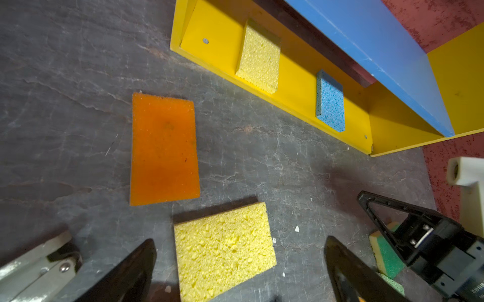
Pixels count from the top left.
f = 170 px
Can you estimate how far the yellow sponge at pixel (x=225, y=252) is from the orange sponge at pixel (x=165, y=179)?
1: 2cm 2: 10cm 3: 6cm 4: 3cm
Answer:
2
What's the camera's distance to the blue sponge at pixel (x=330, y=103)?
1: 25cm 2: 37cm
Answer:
2
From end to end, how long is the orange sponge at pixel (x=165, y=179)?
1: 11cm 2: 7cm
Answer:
1
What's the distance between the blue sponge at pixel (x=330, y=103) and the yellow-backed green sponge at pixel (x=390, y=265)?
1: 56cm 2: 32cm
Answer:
2
